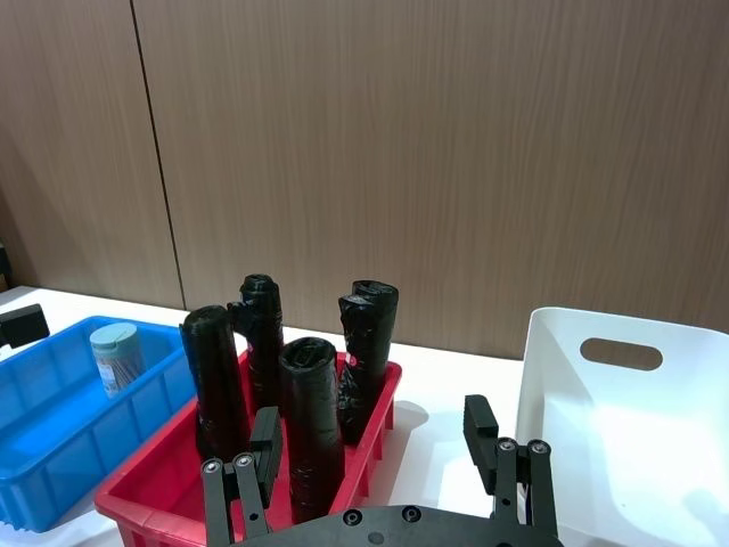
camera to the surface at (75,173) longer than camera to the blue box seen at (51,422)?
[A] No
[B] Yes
B
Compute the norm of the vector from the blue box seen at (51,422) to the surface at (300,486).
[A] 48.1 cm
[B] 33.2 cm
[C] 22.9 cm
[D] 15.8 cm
B
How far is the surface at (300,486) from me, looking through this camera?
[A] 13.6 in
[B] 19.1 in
A
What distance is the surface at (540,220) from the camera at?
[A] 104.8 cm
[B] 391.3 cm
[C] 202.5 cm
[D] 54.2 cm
D
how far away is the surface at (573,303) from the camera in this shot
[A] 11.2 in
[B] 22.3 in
B
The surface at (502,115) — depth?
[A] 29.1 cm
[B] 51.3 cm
B
